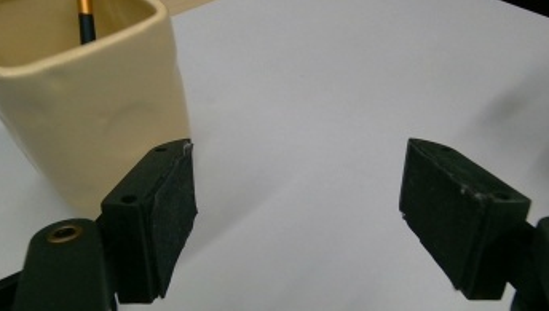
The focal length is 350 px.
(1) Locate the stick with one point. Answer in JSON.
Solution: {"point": [85, 3]}
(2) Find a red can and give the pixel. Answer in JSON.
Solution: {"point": null}
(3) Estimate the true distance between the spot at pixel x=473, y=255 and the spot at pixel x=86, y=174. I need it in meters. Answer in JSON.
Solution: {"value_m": 0.169}
